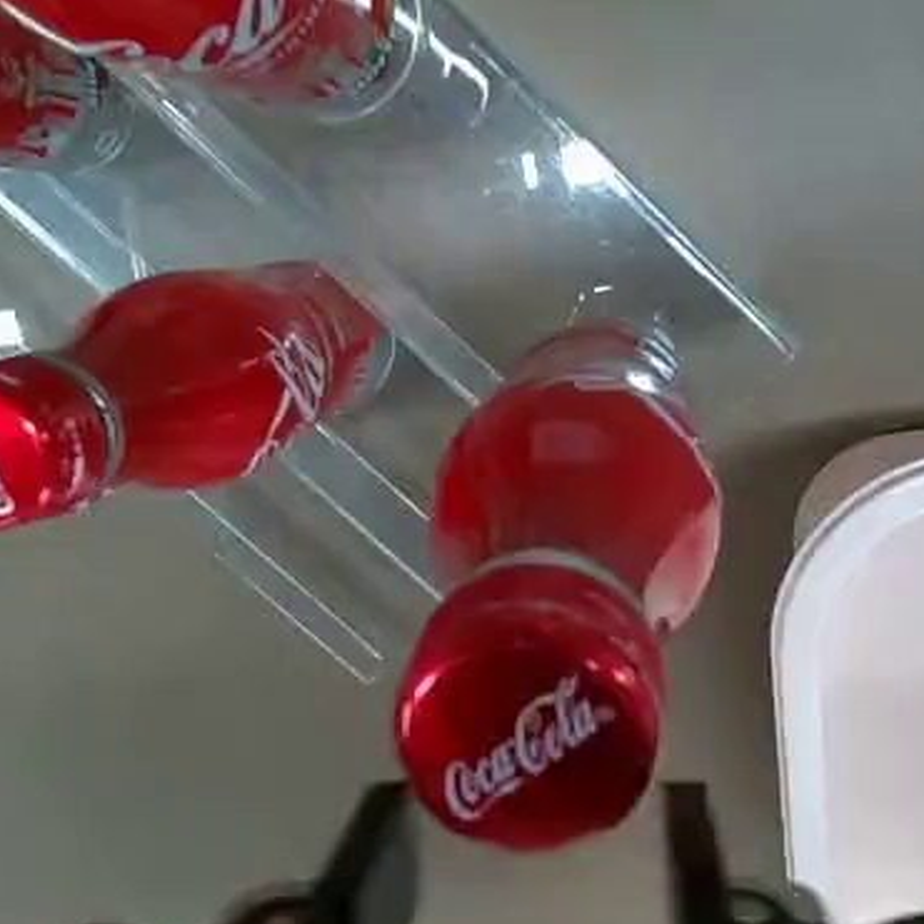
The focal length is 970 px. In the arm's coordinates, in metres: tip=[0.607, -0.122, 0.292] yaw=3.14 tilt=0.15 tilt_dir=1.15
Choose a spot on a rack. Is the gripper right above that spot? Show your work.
Rack: at (573, 163)
Where the gripper would land: (619, 444)
Offset right in the picture ≈ -0.019 m
Offset up in the picture ≈ 0.119 m
Picture right, in the arm's axes = (cos(yaw), sin(yaw)) = (cos(3.14), sin(3.14)) = (-1.000, 0.002)
Picture up, in the arm's axes = (-sin(yaw), cos(yaw)) = (-0.002, -1.000)
Move = offset right × picture right + offset up × picture up = -0.019 × (-1.000, 0.002) + 0.119 × (-0.002, -1.000) = (0.019, -0.119) m
Target = tip + move = (0.607, -0.122) + (0.019, -0.119) = (0.626, -0.241) m
Length of the move = √(0.019² + (-0.119)²) = 0.121 m
Lined up (within 0.02 m)? 0.121 ≥ 0.02, so no
